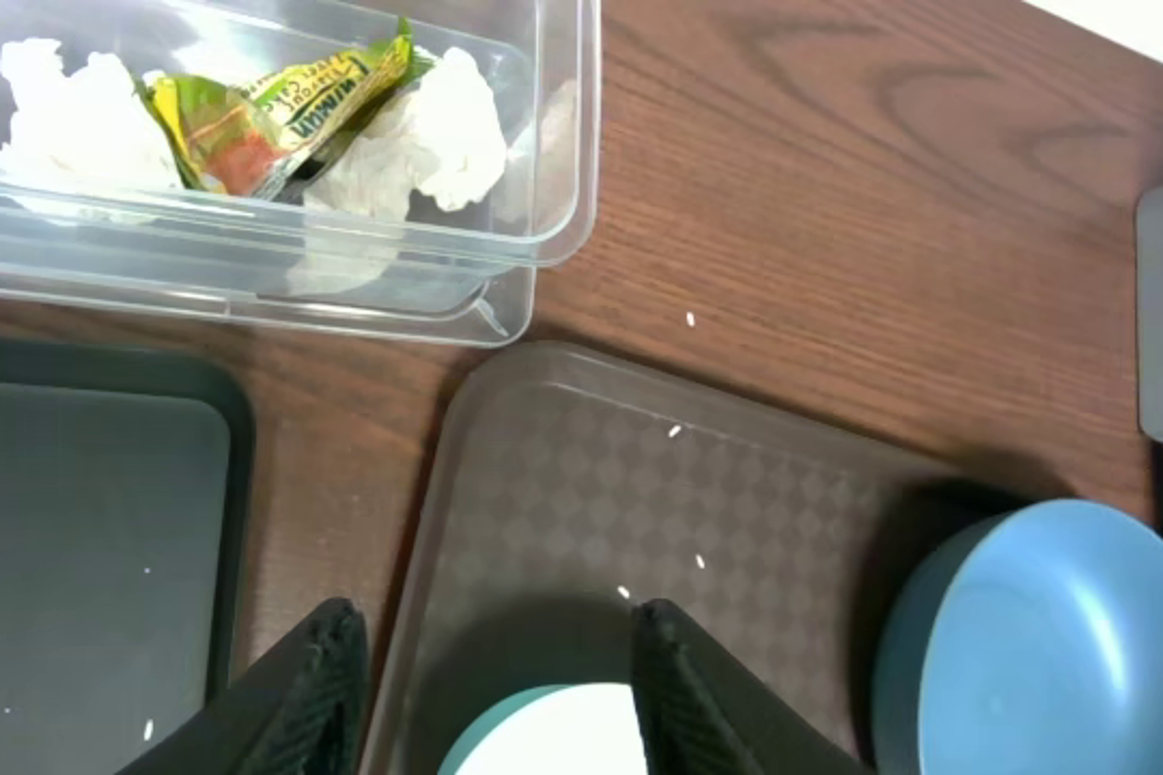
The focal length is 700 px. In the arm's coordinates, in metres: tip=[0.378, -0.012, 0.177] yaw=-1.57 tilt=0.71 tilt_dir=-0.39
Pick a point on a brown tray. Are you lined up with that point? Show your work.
Brown tray: pixel (586, 498)
Going straight down, the gripper lands at: (339, 561)
Offset right in the picture ~ 0.101 m
Offset up in the picture ~ 0.026 m
Picture right, in the arm's axes = (cos(yaw), sin(yaw)) = (cos(-1.57), sin(-1.57)) = (0.001, -1.000)
Picture up, in the arm's axes = (-sin(yaw), cos(yaw)) = (1.000, 0.001)
Move = offset right * picture right + offset up * picture up = 0.101 * (0.001, -1.000) + 0.026 * (1.000, 0.001) = (0.026, -0.101) m
Target = tip + move = (0.378, -0.012) + (0.026, -0.101) = (0.404, -0.113) m
Length of the move = sqrt(0.026**2 + (-0.101)**2) = 0.104 m
Lined up (within 0.02 m)? 0.104 >= 0.02, so no
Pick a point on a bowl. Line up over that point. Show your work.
Bowl: pixel (1028, 666)
Going straight down, the gripper lands at: (339, 561)
Offset right in the picture ~ 0.347 m
Offset up in the picture ~ -0.054 m
Picture right, in the arm's axes = (cos(yaw), sin(yaw)) = (cos(-1.57), sin(-1.57)) = (0.001, -1.000)
Picture up, in the arm's axes = (-sin(yaw), cos(yaw)) = (1.000, 0.001)
Move = offset right * picture right + offset up * picture up = 0.347 * (0.001, -1.000) + (-0.054) * (1.000, 0.001) = (-0.054, -0.347) m
Target = tip + move = (0.378, -0.012) + (-0.054, -0.347) = (0.324, -0.359) m
Length of the move = sqrt((-0.054)**2 + (-0.347)**2) = 0.351 m
Lined up before the move (within 0.02 m)? 0.351 >= 0.02, so no
